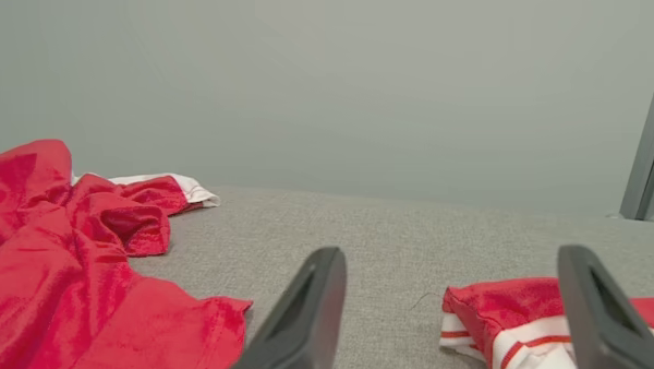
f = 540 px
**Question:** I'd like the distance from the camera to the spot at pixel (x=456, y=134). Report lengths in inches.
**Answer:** It's about 27.9 in away.

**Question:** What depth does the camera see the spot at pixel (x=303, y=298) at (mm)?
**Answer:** Somewhere near 92 mm.

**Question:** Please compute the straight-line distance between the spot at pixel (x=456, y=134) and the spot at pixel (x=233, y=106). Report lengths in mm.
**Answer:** Best guess: 292 mm.

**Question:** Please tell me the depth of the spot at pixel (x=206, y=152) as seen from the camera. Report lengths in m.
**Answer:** Approximately 0.785 m.

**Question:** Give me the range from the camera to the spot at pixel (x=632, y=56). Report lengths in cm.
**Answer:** Depth: 62.1 cm.

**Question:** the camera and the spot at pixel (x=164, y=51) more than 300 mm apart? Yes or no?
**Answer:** yes

